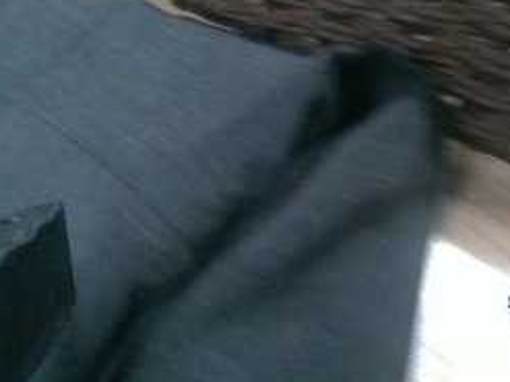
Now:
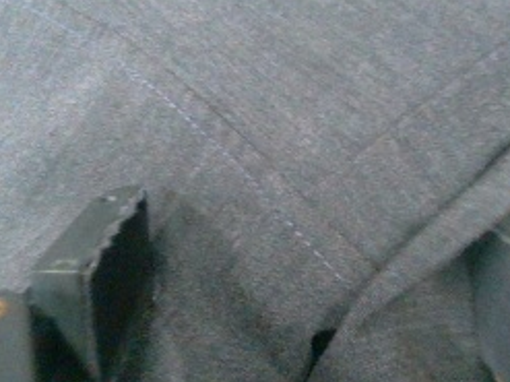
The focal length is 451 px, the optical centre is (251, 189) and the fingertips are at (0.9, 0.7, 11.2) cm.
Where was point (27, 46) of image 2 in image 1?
out of view
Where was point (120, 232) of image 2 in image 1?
[3, 262]
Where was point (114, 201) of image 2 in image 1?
[17, 223]
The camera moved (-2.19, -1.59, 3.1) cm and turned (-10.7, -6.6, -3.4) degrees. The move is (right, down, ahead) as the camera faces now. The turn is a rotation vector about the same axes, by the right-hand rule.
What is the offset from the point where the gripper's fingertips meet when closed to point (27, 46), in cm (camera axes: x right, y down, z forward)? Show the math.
Match in image 1: out of view, so can't triangulate
Depth by eye: about 14.1 cm
Right of the camera = (x - centre x) * depth / focal length = (27 - 251) * 14.1 / 451 = -7.0 cm
Down from the camera = (y - centre y) * depth / focal length = (46 - 189) * 14.1 / 451 = -4.5 cm
Offset = (right, down, depth) - fingertips = (-7.0, -4.5, 14.1) - (0.9, 0.7, 11.2) = (-7.9, -5.2, 2.9) cm
Would closing now pinch that exact spot? no
